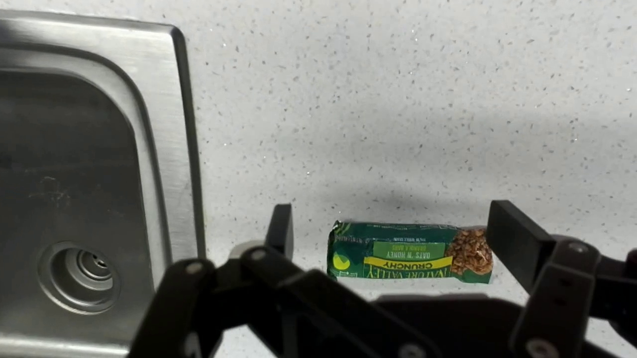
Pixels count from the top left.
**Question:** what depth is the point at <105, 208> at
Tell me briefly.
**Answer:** Somewhere near 30.9 centimetres.

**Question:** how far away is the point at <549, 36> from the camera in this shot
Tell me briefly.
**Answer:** Roughly 23.6 centimetres.

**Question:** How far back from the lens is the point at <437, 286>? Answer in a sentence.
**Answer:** The depth is 30.8 centimetres.

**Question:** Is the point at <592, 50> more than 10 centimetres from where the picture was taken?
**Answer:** Yes

